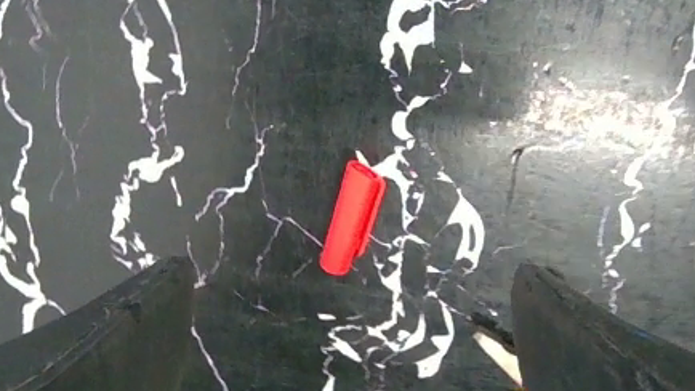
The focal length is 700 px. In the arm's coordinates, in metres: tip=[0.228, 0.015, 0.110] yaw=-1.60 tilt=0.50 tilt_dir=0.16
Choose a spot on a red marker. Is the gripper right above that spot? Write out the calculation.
Red marker: pixel (364, 185)
Where the gripper would land: (380, 140)
Error right in the image ≈ -0.006 m
Error up in the image ≈ -0.013 m
Image right, in the arm's axes = (cos(yaw), sin(yaw)) = (cos(-1.60), sin(-1.60)) = (-0.029, -1.000)
Image up, in the arm's axes = (-sin(yaw), cos(yaw)) = (1.000, -0.029)
Move = error right × image right + error up × image up = -0.006 × (-0.029, -1.000) + (-0.013) × (1.000, -0.029) = (-0.013, 0.006) m
New position = tip + move = (0.228, 0.015) + (-0.013, 0.006) = (0.215, 0.021) m
Distance to move = √((-0.013)² + 0.006²) = 0.014 m
Lined up (within 0.02 m)? 0.014 < 0.02, so yes
